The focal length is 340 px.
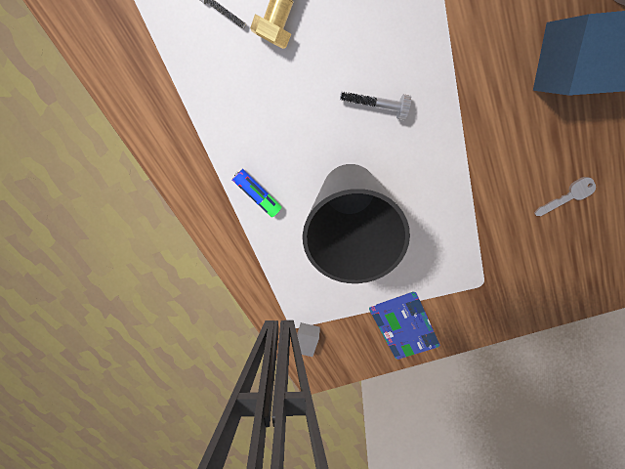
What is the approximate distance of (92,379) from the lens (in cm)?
140.1

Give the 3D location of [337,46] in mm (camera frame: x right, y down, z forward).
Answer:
(19, -144, 257)

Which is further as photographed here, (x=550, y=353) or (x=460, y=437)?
(x=550, y=353)

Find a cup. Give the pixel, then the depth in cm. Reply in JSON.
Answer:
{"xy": [354, 228], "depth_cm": 29.3}

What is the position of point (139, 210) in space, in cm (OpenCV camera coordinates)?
(-53.3, -7.4, 103.0)

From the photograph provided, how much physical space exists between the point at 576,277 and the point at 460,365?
1.353ft

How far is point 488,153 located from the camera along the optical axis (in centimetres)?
28.8

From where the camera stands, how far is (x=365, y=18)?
0.813 ft

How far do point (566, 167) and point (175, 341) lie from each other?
1316 mm

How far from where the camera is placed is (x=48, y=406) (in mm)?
1503

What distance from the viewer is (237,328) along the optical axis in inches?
48.26

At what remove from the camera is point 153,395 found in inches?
56.06

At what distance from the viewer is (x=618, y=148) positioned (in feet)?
0.917

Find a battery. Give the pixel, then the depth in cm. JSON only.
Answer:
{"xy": [257, 192], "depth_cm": 30.1}

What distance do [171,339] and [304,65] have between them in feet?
4.112

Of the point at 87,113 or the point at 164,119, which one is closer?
the point at 164,119

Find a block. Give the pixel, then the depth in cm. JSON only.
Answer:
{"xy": [308, 338], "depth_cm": 37.1}

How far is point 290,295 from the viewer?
0.367 meters

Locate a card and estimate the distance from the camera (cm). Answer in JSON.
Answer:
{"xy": [404, 325], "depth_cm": 37.6}

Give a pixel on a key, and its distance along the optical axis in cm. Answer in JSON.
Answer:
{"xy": [575, 192], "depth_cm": 29.6}

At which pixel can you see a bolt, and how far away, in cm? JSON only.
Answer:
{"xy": [381, 103], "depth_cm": 26.1}

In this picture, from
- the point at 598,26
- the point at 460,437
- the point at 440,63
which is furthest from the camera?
the point at 460,437

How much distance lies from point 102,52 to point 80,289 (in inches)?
46.24
